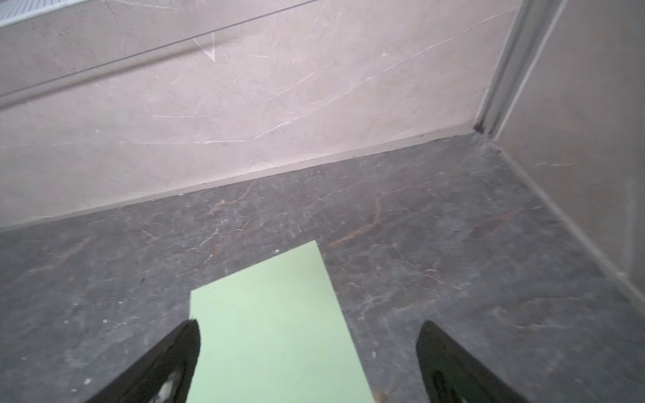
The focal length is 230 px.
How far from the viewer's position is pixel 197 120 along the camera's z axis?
0.398 m

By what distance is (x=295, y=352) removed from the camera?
25.9 centimetres

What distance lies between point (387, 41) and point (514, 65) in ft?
0.669

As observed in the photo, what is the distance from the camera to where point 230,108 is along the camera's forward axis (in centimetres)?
38.6

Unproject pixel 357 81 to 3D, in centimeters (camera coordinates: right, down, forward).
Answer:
(7.7, -18.4, 36.7)

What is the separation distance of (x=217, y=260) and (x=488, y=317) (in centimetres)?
35.5

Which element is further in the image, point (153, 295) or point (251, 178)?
point (251, 178)

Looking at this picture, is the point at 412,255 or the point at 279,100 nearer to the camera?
the point at 412,255

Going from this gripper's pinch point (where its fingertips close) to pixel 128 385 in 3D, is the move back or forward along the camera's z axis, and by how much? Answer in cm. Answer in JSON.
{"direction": "back", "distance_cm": 3.3}

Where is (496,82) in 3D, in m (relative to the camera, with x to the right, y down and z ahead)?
(0.312, -0.187, 0.377)

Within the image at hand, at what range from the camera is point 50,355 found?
316mm

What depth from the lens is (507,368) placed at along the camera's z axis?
0.706 feet

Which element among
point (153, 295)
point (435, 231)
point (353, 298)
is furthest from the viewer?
point (153, 295)

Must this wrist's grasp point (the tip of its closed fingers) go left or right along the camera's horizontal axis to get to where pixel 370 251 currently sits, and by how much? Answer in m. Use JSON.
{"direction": "right", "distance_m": 0.084}

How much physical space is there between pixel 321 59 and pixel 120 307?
1.519ft

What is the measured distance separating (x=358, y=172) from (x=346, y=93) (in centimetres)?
12.6

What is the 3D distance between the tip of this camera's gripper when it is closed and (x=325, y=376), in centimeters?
19.2

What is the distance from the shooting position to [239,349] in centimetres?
27.2

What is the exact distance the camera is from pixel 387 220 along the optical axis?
336 millimetres

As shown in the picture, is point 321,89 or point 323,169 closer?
point 321,89

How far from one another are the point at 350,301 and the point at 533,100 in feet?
1.302

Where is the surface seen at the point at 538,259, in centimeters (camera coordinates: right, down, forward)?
(26.9, 6.4, 26.5)

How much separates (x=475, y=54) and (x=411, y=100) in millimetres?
104

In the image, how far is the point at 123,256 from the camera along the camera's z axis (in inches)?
15.70

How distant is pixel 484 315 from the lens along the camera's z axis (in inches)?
9.56

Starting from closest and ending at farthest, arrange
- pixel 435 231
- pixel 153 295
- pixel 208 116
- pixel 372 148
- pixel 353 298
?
pixel 353 298 < pixel 435 231 < pixel 153 295 < pixel 208 116 < pixel 372 148

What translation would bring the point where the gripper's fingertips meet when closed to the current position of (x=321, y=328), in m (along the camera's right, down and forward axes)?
(0.015, 0.091, 0.173)
